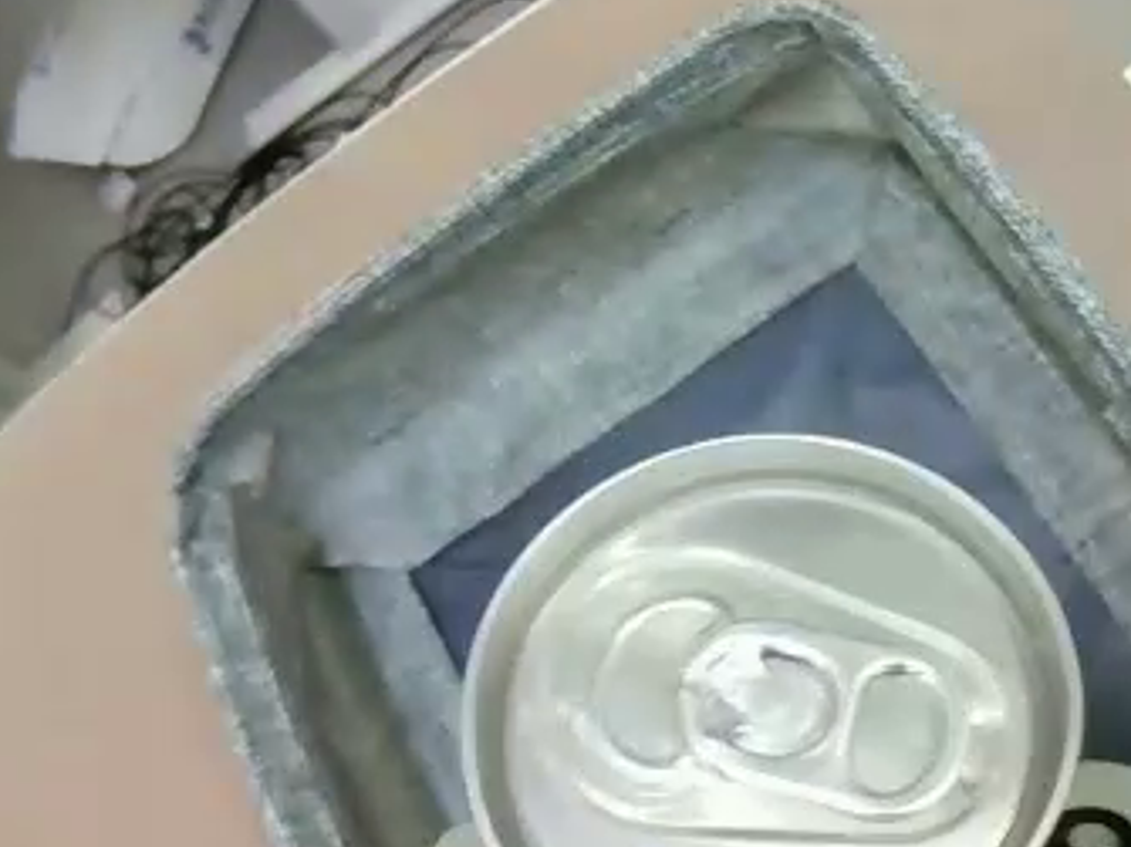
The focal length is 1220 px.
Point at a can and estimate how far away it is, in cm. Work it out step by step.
Location: (771, 717)
Edge pixels: (464, 722), (1078, 722)
Span in pixels = 1078 - 464 = 614 px
Physical span ~ 5.4 cm
Distance from the camera = focal length * physical span / span in pixels = 1220 * 5.4 / 614 = 10.7 cm
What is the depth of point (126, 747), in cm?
37.2
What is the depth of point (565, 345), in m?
0.348
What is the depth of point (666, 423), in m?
0.349
